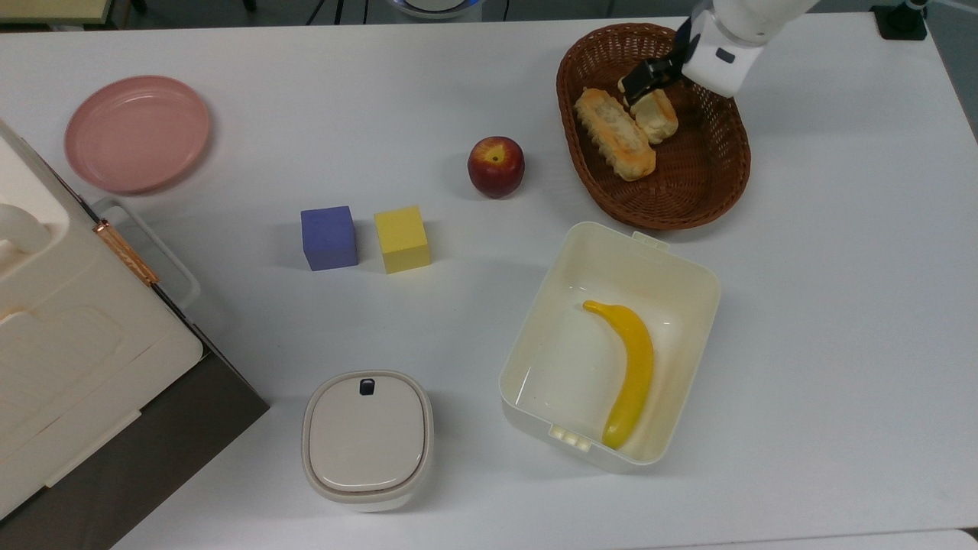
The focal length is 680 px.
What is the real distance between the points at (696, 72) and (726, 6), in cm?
7.0
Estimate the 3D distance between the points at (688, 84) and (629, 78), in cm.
12.8
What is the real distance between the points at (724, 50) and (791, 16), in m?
0.075
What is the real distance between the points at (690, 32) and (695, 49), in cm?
6.3
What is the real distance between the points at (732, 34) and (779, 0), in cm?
7.2
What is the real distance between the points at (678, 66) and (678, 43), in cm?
3.2
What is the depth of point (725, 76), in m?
0.734
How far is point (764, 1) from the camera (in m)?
0.661
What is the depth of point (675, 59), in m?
0.820
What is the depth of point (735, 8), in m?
0.698
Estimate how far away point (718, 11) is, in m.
0.716
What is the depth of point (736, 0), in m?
0.689
